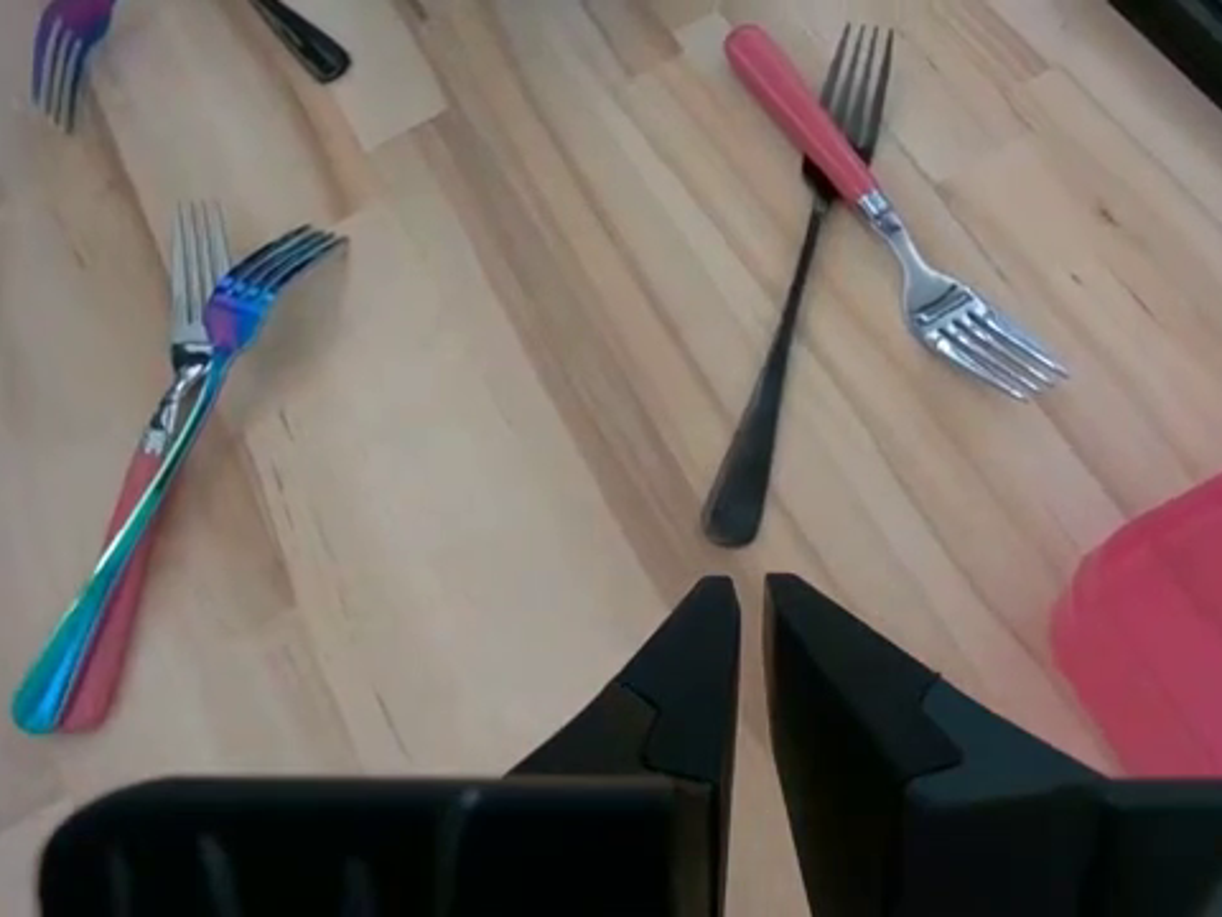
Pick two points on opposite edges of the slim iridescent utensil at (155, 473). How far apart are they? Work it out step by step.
Real size: about 19.7 cm
Edge pixels: (13, 714), (302, 228)
Size in pixels = sqrt((302 - 13)^2 + (714 - 228)^2) = 565 px
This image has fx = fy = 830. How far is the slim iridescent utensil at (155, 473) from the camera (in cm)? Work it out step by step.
Distance = focal length * real size / size in pixels = 830 * 19.7 / 565 = 28.9 cm
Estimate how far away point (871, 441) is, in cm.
28.2
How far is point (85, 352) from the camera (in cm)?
32.4
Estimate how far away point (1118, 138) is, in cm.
31.2
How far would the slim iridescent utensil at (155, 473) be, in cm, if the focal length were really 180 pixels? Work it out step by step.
Distance = focal length * real size / size in pixels = 180 * 19.7 / 565 = 6.3 cm
